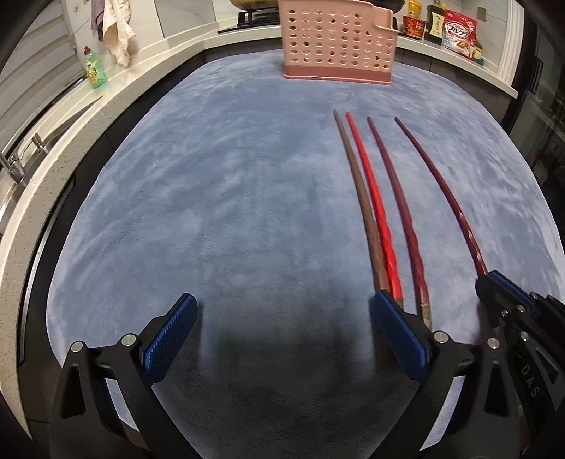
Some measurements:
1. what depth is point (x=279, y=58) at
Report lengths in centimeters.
~36 cm.
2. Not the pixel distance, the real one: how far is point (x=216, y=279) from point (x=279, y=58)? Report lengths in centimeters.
~47 cm.
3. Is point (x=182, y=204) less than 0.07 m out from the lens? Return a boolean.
False
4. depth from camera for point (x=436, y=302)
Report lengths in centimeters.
~11 cm.
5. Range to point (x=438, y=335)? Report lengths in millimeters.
~62 mm.
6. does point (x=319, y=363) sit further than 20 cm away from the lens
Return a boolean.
False
